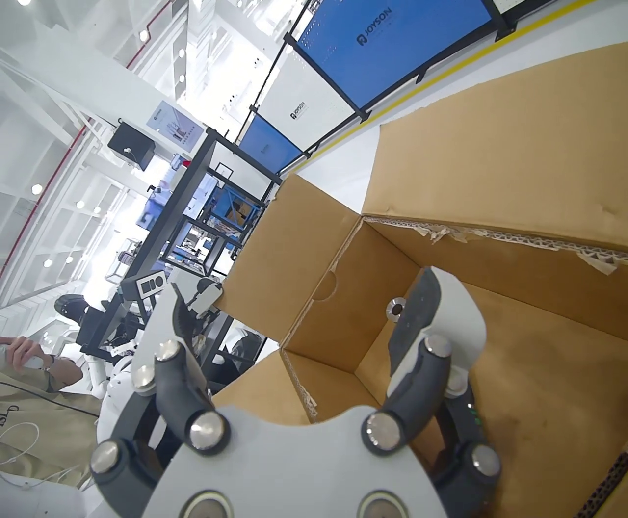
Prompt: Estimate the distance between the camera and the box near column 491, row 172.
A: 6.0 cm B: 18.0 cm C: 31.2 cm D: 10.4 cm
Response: B: 18.0 cm

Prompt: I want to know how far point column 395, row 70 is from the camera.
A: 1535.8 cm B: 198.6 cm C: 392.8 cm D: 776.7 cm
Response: B: 198.6 cm

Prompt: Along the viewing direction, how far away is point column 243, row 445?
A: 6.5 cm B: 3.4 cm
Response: A: 6.5 cm

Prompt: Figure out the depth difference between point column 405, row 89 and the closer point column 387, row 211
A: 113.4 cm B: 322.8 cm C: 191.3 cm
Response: C: 191.3 cm

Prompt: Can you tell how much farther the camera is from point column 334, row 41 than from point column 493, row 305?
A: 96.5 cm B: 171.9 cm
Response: B: 171.9 cm

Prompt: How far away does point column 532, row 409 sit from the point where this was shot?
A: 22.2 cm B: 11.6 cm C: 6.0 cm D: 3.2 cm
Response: A: 22.2 cm

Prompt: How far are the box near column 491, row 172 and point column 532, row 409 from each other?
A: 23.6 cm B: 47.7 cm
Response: A: 23.6 cm

